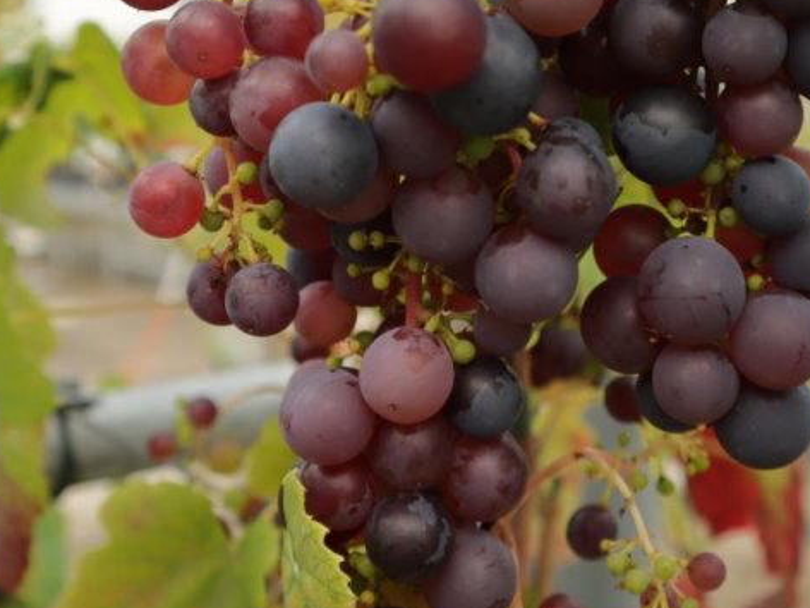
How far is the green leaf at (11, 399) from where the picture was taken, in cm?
43.7 centimeters
